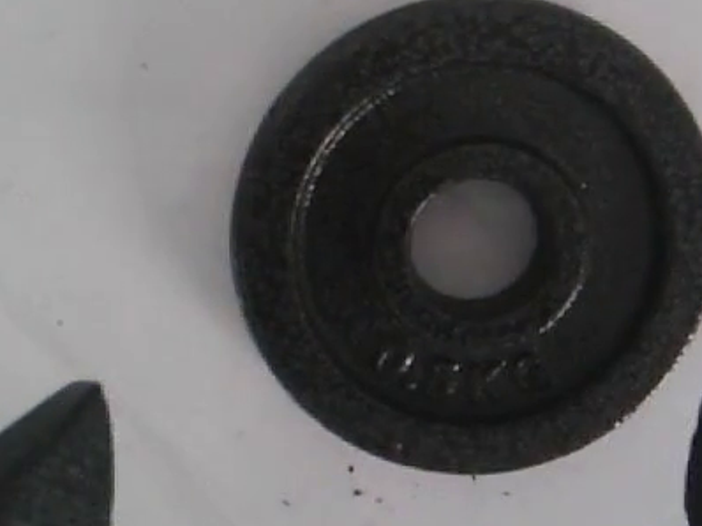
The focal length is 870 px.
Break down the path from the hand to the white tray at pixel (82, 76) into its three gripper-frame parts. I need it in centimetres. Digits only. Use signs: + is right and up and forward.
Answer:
-6.0, +3.9, +5.9
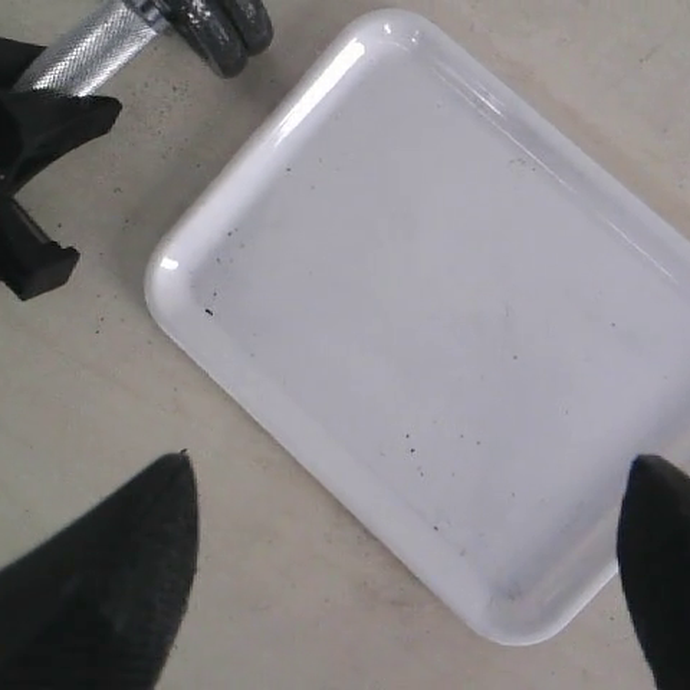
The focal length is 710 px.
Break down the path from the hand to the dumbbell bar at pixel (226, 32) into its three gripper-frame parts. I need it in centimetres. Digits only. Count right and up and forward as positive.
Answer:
-7.3, +7.8, +20.4
